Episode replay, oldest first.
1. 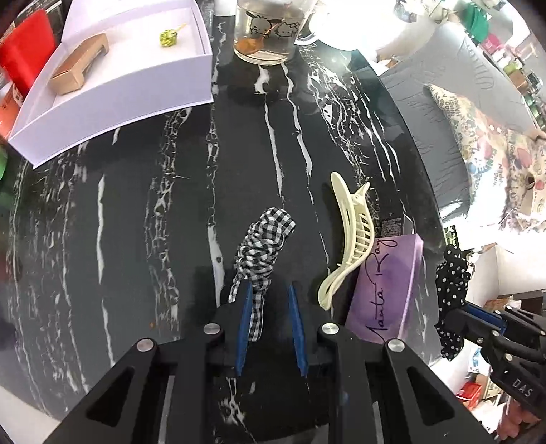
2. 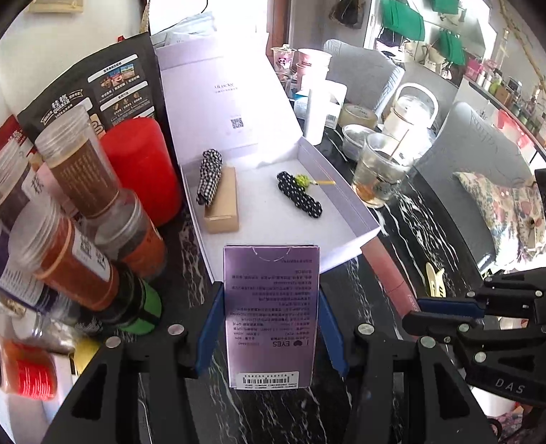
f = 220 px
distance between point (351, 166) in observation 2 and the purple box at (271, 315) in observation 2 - 39.3 cm
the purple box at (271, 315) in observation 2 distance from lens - 10.8 cm
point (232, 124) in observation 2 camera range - 34.2 cm
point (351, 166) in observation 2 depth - 42.6 cm
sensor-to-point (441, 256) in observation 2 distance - 31.0 cm
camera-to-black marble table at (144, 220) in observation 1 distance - 14.6 cm
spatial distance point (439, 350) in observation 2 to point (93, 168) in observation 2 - 26.2 cm
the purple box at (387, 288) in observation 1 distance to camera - 13.5 cm
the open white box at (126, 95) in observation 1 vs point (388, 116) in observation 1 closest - the open white box at (126, 95) in observation 1
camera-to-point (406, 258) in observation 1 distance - 13.3 cm
